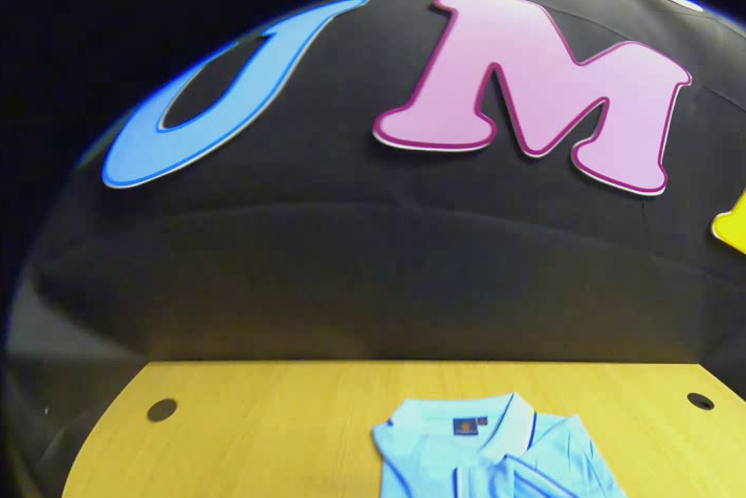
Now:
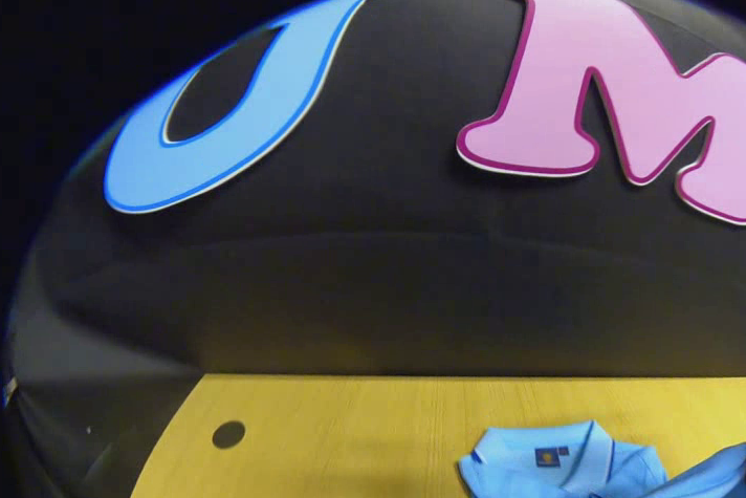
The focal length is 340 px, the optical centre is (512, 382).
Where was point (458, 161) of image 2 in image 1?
[374, 141]
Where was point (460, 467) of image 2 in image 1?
[373, 434]
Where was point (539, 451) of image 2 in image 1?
[457, 421]
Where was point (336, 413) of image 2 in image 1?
[263, 391]
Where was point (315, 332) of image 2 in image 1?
[249, 309]
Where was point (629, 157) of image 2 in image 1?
[524, 133]
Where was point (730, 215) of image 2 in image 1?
[633, 185]
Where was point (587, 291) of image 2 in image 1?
[496, 262]
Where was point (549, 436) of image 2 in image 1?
[468, 407]
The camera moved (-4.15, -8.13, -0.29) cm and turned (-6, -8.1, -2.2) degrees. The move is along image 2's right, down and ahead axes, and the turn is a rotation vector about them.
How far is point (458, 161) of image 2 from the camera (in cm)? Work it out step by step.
Match in image 1: (374, 141)
Lens distortion: too large to triangulate
Estimated depth ≈ 20.7 cm
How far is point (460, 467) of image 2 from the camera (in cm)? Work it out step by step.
Match in image 1: (373, 434)
Lens distortion: too large to triangulate
Estimated depth ≈ 34.4 cm
